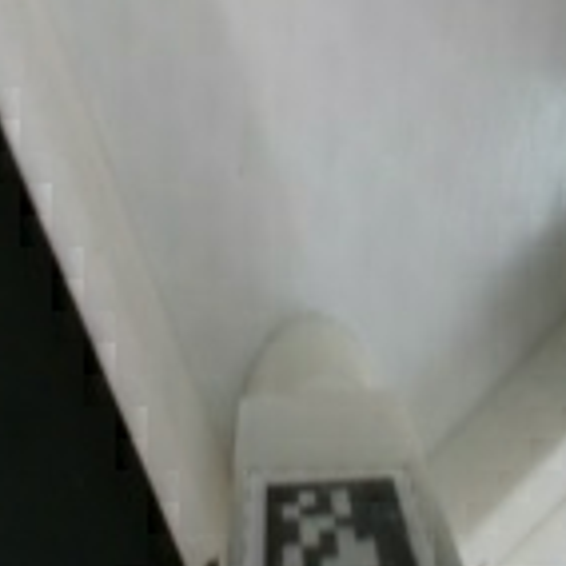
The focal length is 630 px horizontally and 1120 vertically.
- measured depth of point (x=241, y=5): 134 mm
- lens-to-point (x=520, y=105) distance: 140 mm
- point (x=249, y=308) camera depth: 143 mm
- point (x=524, y=368) range from camera: 148 mm
- line length point (x=520, y=105) to point (x=241, y=5): 63 mm
- point (x=408, y=113) → point (x=316, y=145) length: 21 mm
